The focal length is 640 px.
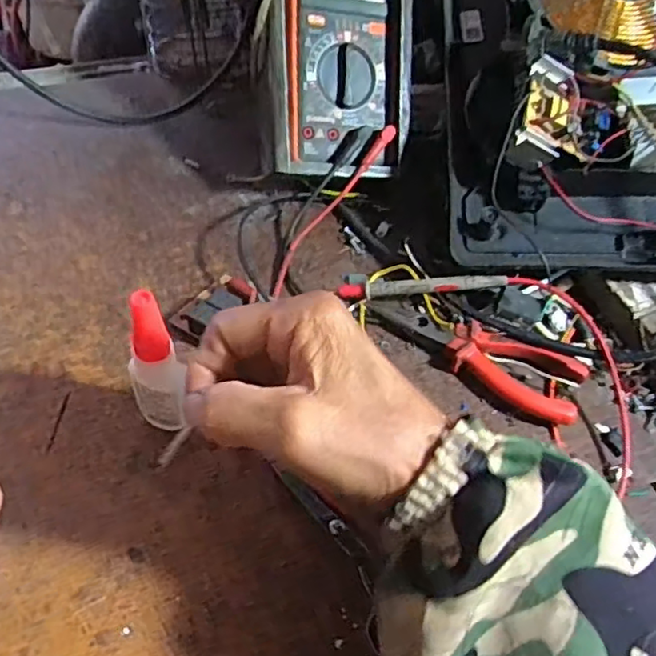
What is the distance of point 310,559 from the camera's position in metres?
0.327

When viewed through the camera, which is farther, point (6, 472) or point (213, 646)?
point (6, 472)

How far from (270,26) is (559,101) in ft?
0.666

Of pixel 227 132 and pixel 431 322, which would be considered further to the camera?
pixel 227 132

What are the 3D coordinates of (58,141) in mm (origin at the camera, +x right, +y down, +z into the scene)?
(-216, -148, 529)

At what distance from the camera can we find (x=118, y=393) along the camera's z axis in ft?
1.266

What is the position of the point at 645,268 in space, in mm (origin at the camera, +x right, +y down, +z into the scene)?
(222, -41, 451)

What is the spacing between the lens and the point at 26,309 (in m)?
0.422

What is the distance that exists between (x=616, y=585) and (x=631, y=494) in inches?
6.17

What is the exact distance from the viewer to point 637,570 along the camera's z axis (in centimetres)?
23.9

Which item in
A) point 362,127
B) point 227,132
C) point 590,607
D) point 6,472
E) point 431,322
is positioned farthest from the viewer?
point 227,132

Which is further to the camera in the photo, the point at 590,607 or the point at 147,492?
the point at 147,492

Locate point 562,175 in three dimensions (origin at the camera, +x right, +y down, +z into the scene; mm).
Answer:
(162, -104, 449)

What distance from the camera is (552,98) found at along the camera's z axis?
1.441 feet

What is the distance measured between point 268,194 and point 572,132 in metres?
0.226

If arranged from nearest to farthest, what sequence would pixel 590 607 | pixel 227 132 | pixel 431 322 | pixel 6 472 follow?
1. pixel 590 607
2. pixel 6 472
3. pixel 431 322
4. pixel 227 132

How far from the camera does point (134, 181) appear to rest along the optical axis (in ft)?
1.688

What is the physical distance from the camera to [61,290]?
43.5 cm

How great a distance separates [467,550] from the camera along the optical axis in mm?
227

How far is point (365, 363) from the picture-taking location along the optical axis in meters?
0.258

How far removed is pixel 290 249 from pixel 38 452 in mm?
216

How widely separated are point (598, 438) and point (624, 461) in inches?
0.97

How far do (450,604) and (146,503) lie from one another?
186mm
